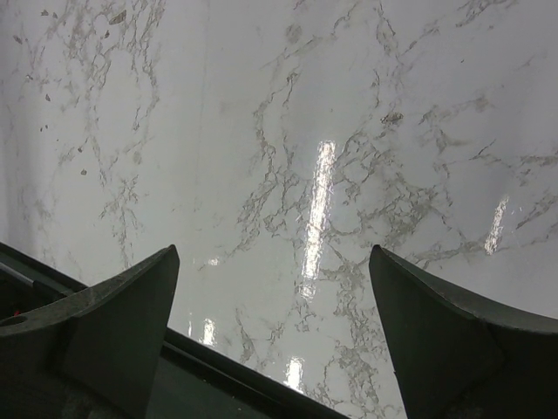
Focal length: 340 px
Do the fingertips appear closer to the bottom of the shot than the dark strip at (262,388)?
no

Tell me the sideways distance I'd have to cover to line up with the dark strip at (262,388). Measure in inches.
left 0.4 inches

